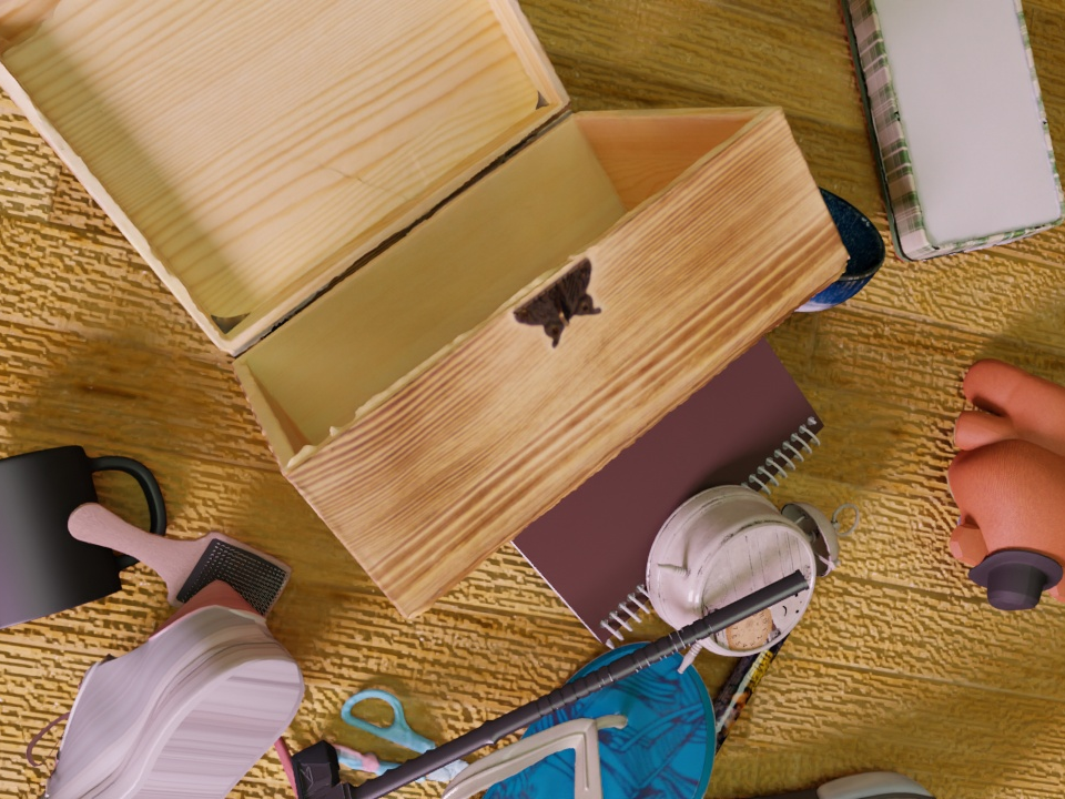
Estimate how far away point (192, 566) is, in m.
0.580
